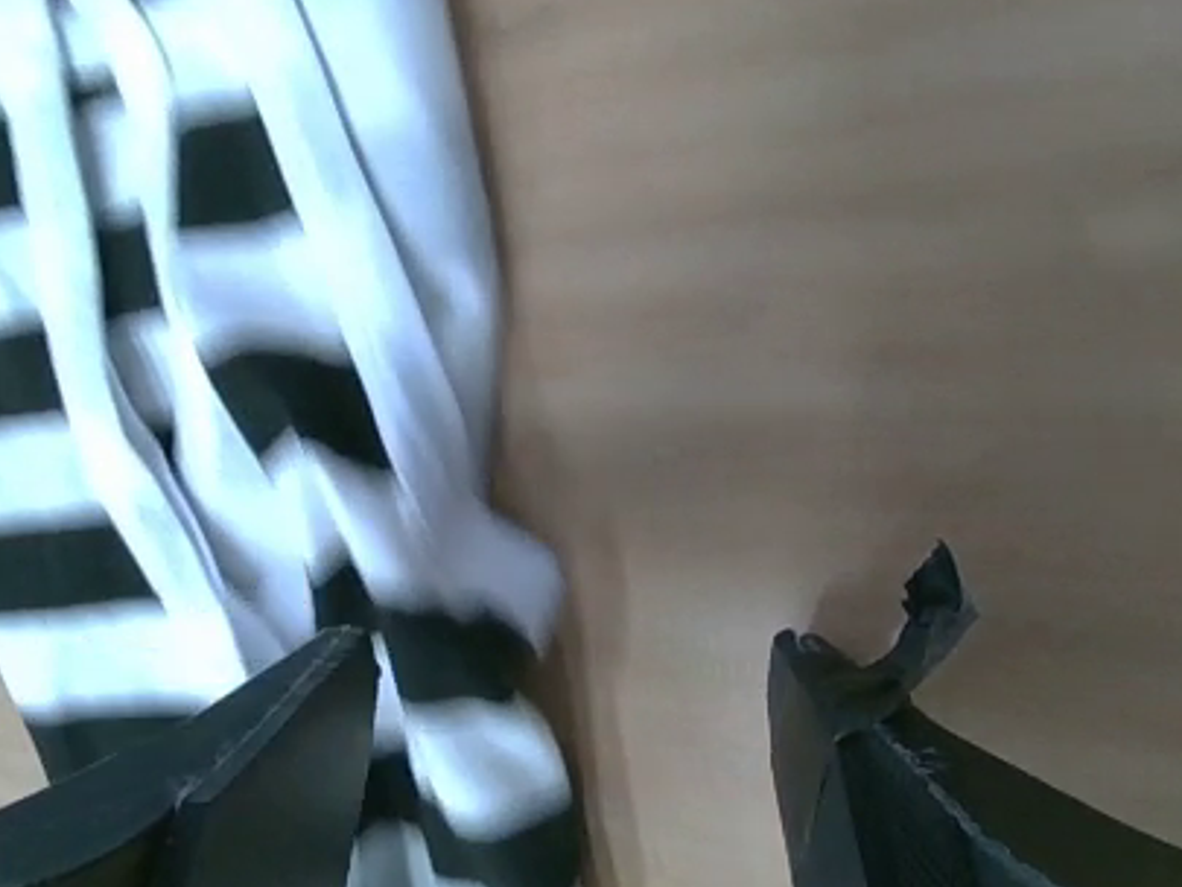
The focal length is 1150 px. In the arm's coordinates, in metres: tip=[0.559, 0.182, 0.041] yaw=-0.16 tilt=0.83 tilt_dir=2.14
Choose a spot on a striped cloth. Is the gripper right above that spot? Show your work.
Striped cloth: pixel (191, 328)
Spot straight below the gripper: (645, 614)
Error right in the image ≈ -0.067 m
Error up in the image ≈ 0.038 m
Image right, in the arm's axes = (cos(yaw), sin(yaw)) = (cos(-0.16), sin(-0.16)) = (0.987, -0.159)
Image up, in the arm's axes = (-sin(yaw), cos(yaw)) = (0.159, 0.987)
Move = error right · image right + error up · image up = -0.067 · (0.987, -0.159) + 0.038 · (0.159, 0.987) = (-0.060, 0.048) m
Goal = tip + move = (0.559, 0.182) + (-0.060, 0.048) = (0.499, 0.230) m
Distance to move = √((-0.060)² + 0.048²) = 0.077 m
Lined up (within 0.02 m)? 0.077 ≥ 0.02, so no
